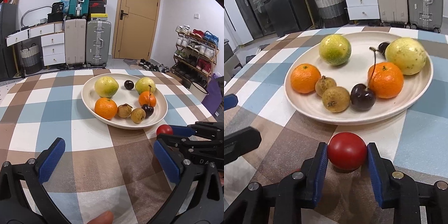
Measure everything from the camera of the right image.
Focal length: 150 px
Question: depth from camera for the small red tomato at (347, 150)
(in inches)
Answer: Approx. 4.3 inches

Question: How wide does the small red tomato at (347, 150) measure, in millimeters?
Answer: Approx. 31 millimeters

